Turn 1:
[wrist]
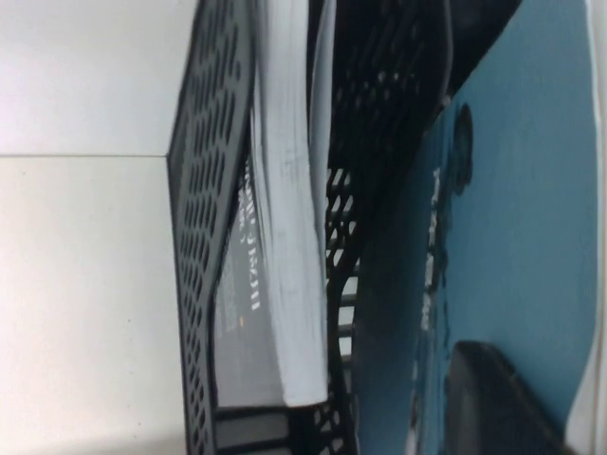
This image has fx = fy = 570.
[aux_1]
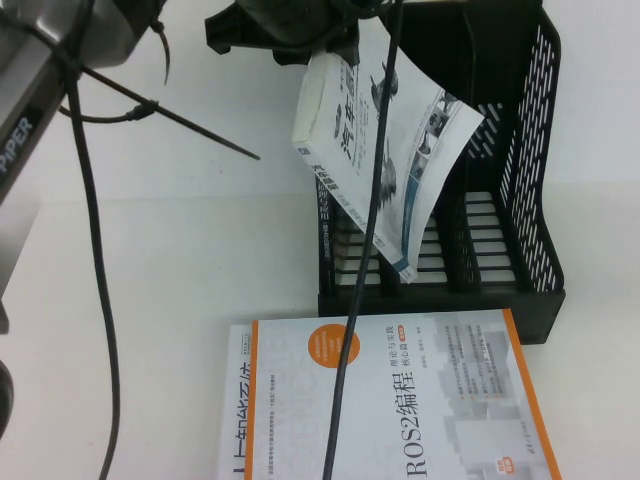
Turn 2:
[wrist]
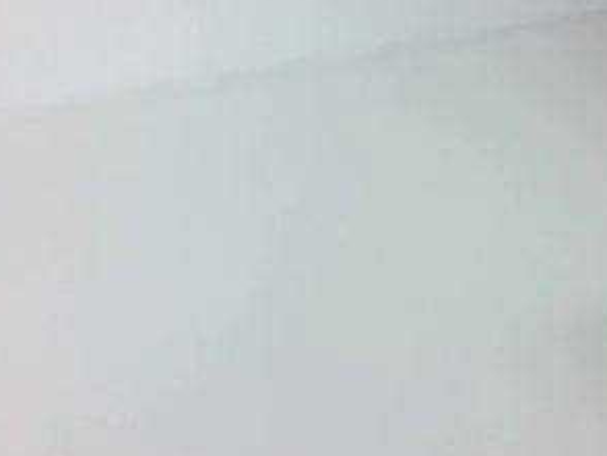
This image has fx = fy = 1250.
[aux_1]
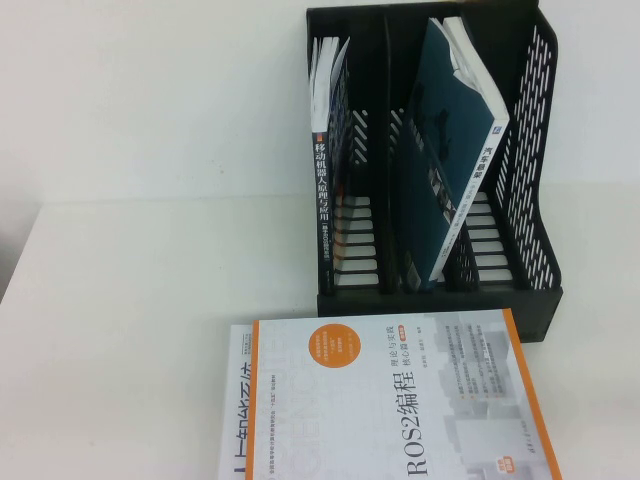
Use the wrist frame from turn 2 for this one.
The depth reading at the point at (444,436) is forty-eight centimetres.
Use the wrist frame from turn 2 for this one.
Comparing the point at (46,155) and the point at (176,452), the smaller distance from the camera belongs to the point at (176,452).
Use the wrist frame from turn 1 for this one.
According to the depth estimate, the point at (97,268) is forty-four centimetres from the camera.
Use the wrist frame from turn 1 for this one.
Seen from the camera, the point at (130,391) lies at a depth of forty-two centimetres.
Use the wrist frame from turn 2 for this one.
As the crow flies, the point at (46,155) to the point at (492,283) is twenty-three centimetres.
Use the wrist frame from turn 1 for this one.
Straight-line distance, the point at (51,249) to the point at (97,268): three centimetres.
